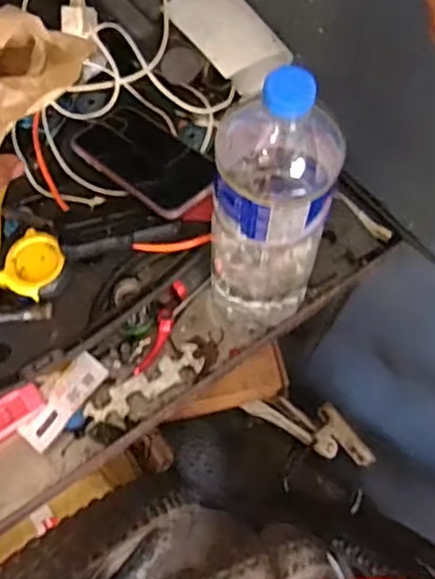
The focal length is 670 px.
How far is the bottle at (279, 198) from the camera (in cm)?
53.0
